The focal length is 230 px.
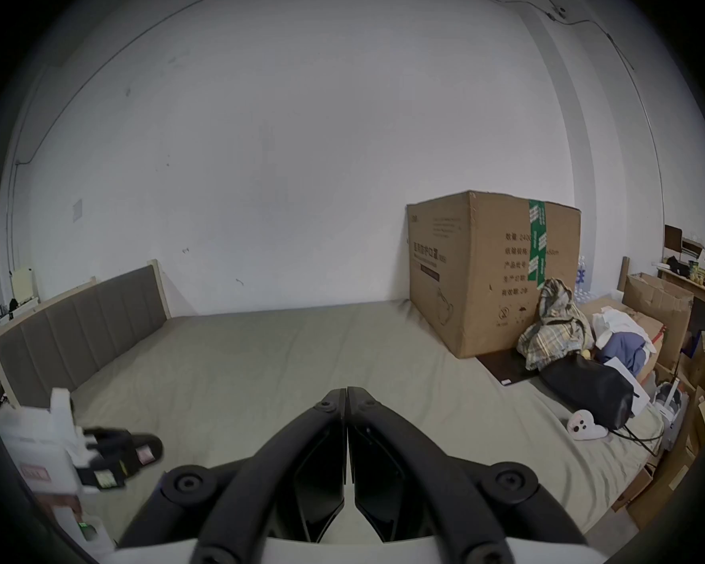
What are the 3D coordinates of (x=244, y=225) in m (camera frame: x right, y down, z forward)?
(-0.562, -0.302, 1.078)

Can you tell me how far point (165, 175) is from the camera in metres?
0.958

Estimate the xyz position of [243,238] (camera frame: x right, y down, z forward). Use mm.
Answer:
(-574, -231, 1095)

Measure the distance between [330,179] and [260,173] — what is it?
365 mm

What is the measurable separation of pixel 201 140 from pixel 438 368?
1.565m

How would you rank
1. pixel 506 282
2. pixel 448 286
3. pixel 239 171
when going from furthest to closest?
pixel 239 171 → pixel 448 286 → pixel 506 282

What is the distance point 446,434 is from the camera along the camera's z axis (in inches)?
14.71

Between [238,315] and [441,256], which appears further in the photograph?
[238,315]

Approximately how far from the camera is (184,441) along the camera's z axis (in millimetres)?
336

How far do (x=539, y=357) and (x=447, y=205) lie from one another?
534mm

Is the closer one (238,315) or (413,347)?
(413,347)

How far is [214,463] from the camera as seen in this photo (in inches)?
11.79

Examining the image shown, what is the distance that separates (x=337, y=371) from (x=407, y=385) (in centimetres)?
20.6

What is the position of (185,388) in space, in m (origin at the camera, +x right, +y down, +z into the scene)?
(-0.515, 0.321, 0.518)

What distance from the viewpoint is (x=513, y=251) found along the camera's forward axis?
552 millimetres

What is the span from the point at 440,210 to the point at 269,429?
0.808 m

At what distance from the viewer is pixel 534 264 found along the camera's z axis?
0.561 metres

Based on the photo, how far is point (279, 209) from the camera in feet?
3.514

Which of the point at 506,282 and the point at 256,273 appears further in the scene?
the point at 256,273

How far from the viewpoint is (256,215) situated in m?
1.071

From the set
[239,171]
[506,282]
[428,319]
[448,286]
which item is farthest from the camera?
[239,171]

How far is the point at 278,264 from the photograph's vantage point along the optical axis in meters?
1.138

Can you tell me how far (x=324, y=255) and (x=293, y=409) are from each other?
0.796 metres
